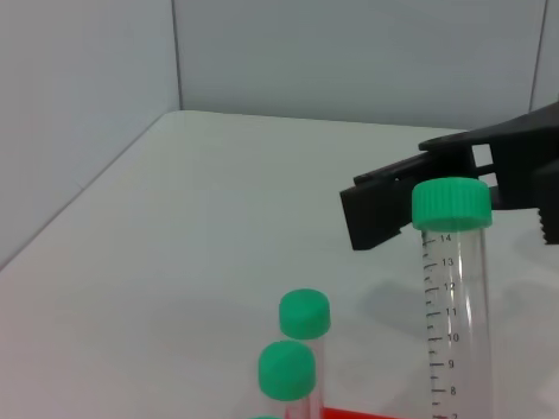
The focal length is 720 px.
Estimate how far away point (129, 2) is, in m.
0.674
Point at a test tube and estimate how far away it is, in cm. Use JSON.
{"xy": [305, 308], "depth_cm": 28.7}
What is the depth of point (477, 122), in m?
0.768
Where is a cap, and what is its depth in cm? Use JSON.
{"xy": [287, 361], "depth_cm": 25.9}
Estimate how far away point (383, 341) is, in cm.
44.9
